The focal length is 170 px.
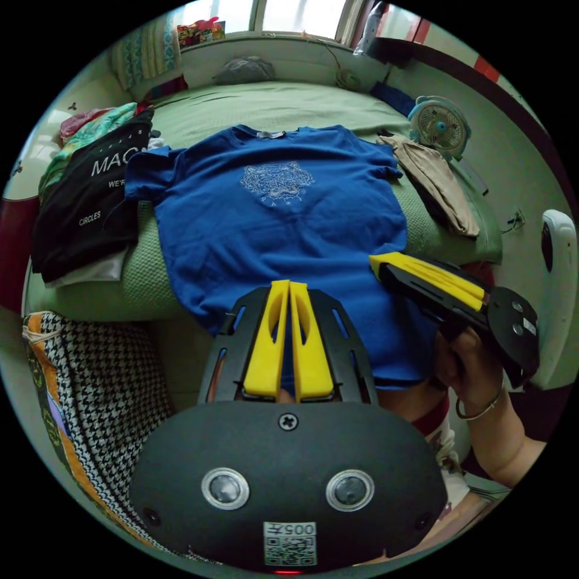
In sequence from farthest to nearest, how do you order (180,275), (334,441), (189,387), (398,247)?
1. (189,387)
2. (398,247)
3. (180,275)
4. (334,441)

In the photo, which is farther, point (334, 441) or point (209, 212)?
point (209, 212)

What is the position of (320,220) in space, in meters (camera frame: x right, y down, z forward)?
(0.056, -0.124, 0.286)

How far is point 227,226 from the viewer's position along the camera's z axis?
0.900ft

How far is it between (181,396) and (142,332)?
343 millimetres

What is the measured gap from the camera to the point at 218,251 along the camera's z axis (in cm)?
26.8

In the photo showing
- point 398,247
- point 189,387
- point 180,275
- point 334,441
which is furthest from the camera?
point 189,387

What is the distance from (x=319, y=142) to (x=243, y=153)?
0.654 feet

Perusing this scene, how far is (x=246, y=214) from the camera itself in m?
0.28

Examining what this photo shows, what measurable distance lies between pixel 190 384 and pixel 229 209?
0.75 meters

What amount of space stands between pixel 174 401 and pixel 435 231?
3.865 ft

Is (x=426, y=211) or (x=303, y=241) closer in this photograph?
(x=303, y=241)

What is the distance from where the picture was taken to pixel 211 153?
29.4 cm

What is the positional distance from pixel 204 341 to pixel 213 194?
0.62m

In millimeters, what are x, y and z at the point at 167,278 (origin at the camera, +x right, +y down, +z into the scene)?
(-219, -21, 260)

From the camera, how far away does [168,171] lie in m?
0.26

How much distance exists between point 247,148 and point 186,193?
0.18m

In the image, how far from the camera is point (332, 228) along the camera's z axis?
28.7 centimetres

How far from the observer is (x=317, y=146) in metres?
0.34

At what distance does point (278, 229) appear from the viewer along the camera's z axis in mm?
277

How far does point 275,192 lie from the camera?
0.957 feet

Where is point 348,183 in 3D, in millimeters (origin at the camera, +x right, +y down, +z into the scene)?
(128, -235, 320)

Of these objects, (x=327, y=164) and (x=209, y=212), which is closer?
(x=209, y=212)
